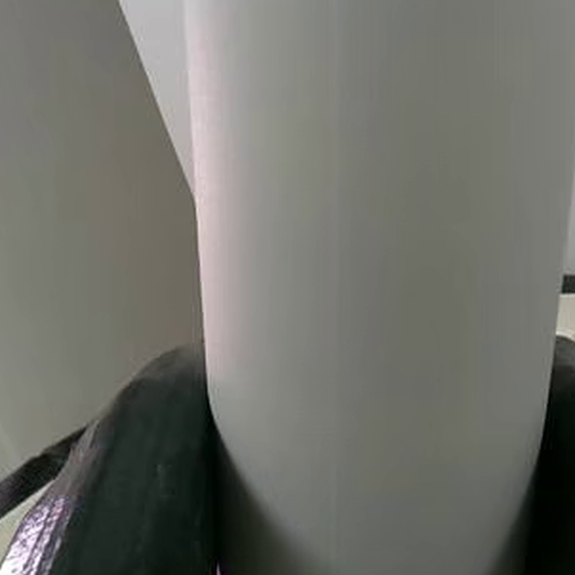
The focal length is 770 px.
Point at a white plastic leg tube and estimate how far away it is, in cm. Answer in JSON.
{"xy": [393, 6], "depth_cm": 5.7}
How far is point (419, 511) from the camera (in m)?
0.067
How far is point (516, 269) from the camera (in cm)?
6.5
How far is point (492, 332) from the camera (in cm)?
6.5
